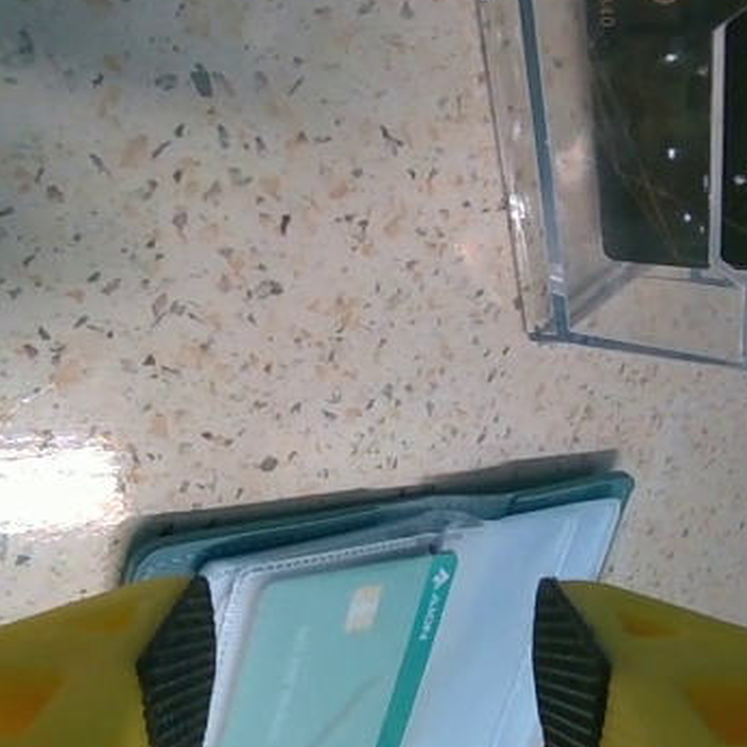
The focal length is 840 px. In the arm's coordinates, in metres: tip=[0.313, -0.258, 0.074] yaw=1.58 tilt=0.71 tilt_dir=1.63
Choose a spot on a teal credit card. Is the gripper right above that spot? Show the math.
Teal credit card: pixel (342, 637)
Going straight down, the gripper lands at: (120, 396)
Gap right in the image ~ 0.035 m
Gap up in the image ~ -0.067 m
Image right, in the arm's axes = (cos(yaw), sin(yaw)) = (cos(1.58), sin(1.58)) = (-0.009, 1.000)
Image up, in the arm's axes = (-sin(yaw), cos(yaw)) = (-1.000, -0.009)
Move = gap right * image right + gap up * image up = 0.035 * (-0.009, 1.000) + (-0.067) * (-1.000, -0.009) = (0.067, 0.036) m
Target = tip + move = (0.313, -0.258) + (0.067, 0.036) = (0.380, -0.222) m
Length of the move = sqrt(0.067**2 + 0.036**2) = 0.076 m
Lined up (within 0.02 m)? 0.076 >= 0.02, so no
